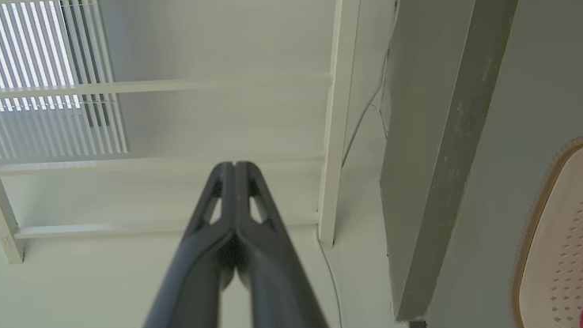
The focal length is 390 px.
The scene depth at the point at (71, 198) is one hundred two centimetres.
Between the point at (9, 154) and the point at (447, 15), the one closer to the camera is the point at (447, 15).
The z-distance from the camera to the point at (387, 301) is one hundred eleven centimetres.
